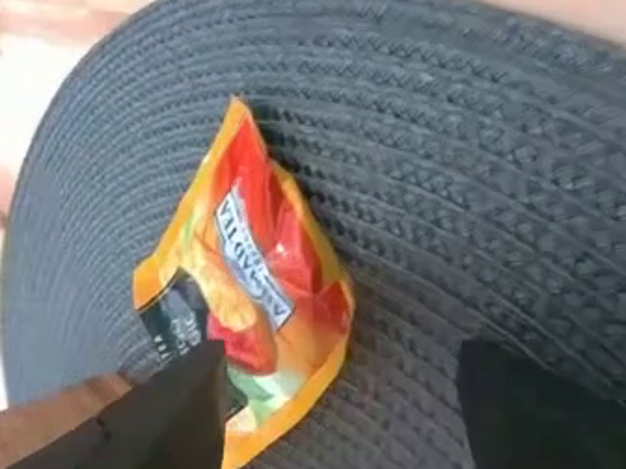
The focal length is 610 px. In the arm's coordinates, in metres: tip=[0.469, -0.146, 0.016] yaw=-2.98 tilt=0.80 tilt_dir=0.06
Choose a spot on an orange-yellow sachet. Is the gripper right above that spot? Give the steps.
Orange-yellow sachet: at (241, 287)
Going straight down, the gripper lands at: (405, 340)
Gap right in the image ≈ -0.031 m
Gap up in the image ≈ 0.007 m
Image right, in the arm's axes = (cos(yaw), sin(yaw)) = (cos(-2.98), sin(-2.98)) = (-0.987, -0.161)
Image up, in the arm's axes = (-sin(yaw), cos(yaw)) = (0.161, -0.987)
Move = gap right * image right + gap up * image up = -0.031 * (-0.987, -0.161) + 0.007 * (0.161, -0.987) = (0.032, -0.002) m
New position = tip + move = (0.469, -0.146) + (0.032, -0.002) = (0.501, -0.148) m
Length of the move = sqrt(0.032^2 + (-0.002)^2) = 0.032 m
Lined up (within 0.02 m)? 0.032 >= 0.02, so no
